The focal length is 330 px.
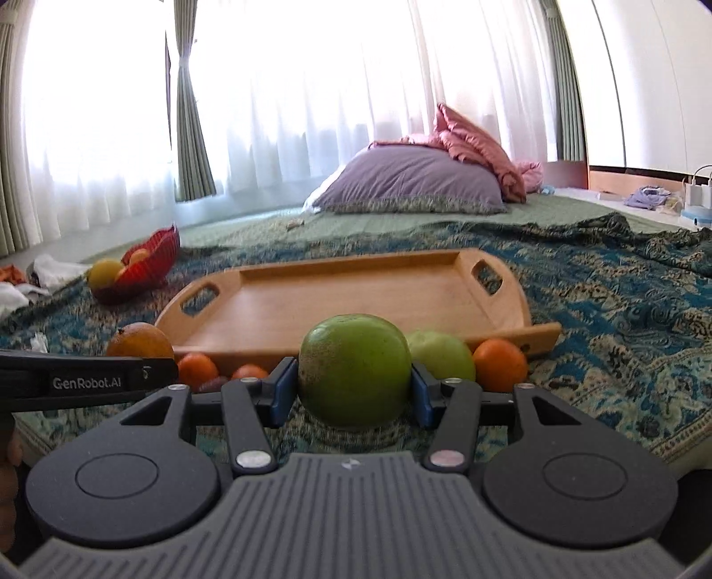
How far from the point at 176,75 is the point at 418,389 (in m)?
2.123

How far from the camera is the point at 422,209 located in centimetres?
101.1

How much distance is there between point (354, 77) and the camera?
61.72 inches

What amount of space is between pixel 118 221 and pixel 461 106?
1837 millimetres

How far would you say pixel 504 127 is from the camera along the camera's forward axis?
152.1 centimetres

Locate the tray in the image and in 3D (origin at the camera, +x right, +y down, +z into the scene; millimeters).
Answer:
(338, 303), at (-14, 21, 359)

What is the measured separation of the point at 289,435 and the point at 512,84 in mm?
1974

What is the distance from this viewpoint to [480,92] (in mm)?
1508

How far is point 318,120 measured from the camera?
166.7 centimetres

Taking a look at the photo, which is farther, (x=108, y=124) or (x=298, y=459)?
(x=108, y=124)

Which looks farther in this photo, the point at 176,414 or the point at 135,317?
the point at 135,317

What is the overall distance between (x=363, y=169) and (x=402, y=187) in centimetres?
18.5

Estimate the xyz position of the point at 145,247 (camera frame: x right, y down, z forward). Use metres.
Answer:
(-0.453, -0.080, 0.628)

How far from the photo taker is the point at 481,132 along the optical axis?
45.96 inches

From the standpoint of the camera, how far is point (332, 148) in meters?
1.707

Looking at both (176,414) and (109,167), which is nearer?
(176,414)

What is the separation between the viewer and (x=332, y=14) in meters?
1.448

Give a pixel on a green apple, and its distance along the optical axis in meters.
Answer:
[354, 369], 0.109 meters

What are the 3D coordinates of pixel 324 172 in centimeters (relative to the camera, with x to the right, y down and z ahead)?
(-14.8, -61.2, 174.7)
